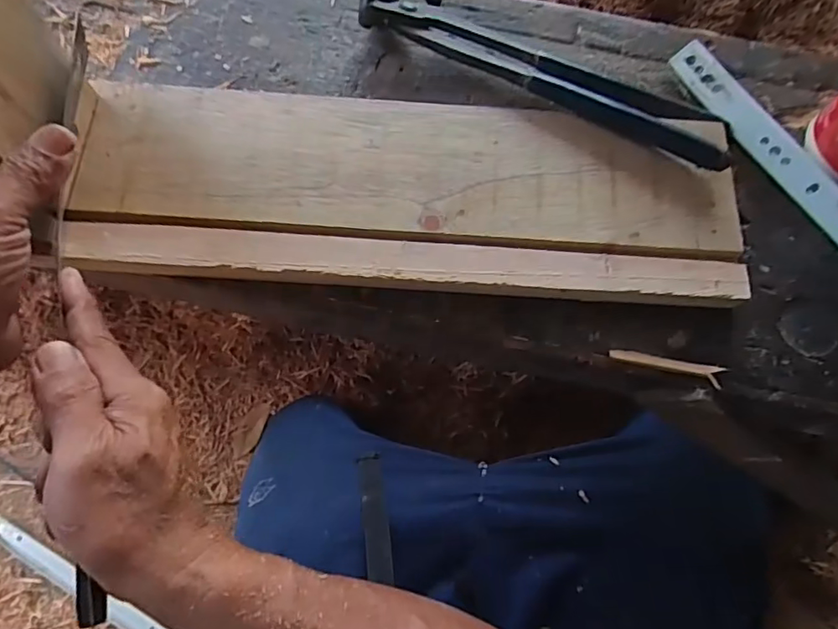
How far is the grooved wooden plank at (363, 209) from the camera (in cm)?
31.7
